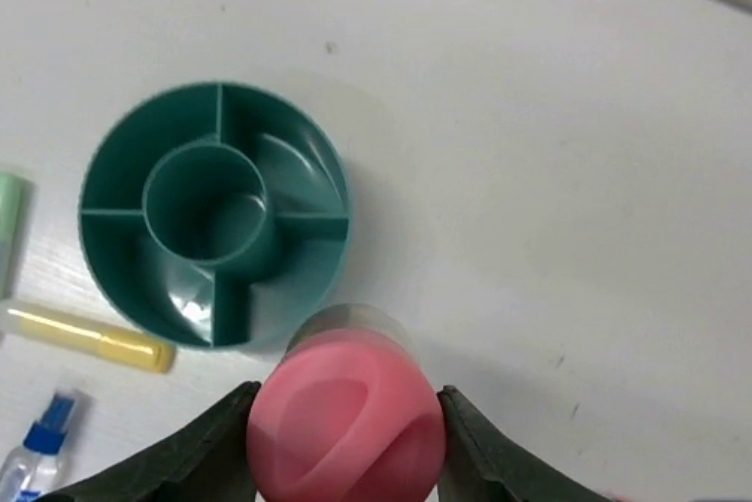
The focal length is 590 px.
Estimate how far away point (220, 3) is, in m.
0.419
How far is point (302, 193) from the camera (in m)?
0.398
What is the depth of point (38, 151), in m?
0.407
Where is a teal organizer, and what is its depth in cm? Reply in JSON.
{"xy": [217, 206], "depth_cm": 39.0}
